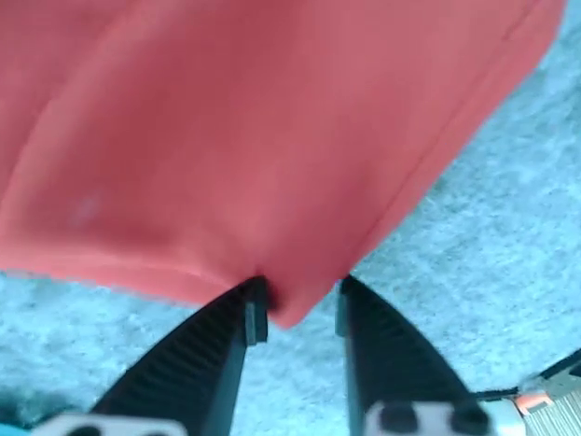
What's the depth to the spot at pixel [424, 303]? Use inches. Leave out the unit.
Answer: 6.5
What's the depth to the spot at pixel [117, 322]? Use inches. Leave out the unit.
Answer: 5.5
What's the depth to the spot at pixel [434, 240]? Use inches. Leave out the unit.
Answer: 5.6
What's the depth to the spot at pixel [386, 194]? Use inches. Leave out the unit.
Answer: 4.9
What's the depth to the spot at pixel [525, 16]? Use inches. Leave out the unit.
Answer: 3.8
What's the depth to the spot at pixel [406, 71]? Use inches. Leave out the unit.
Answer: 4.0
